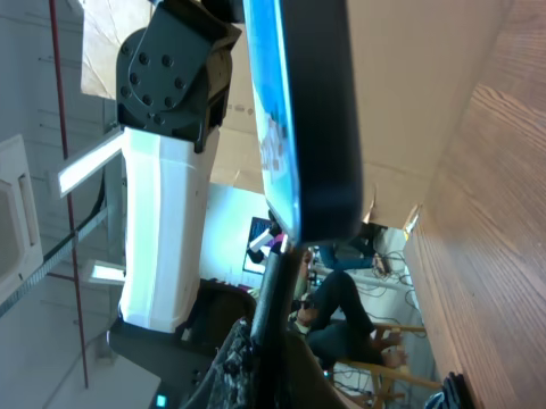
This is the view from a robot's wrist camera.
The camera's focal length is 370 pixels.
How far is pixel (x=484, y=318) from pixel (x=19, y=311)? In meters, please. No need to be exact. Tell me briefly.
The vector from pixel (x=484, y=318) to pixel (x=19, y=311) has a length of 4.14 m.

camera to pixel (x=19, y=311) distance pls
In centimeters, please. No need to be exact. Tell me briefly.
Along the camera's viewing axis, pixel (x=19, y=311) is 351 cm out.

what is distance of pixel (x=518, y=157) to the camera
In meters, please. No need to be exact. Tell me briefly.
The estimated depth of pixel (x=518, y=157) from the camera is 0.53 m.

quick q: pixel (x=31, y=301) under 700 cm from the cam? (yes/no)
yes

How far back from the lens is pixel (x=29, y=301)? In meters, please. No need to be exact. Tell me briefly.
The z-distance from the camera to pixel (x=29, y=301) is 3.60 m.

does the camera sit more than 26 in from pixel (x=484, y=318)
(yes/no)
no

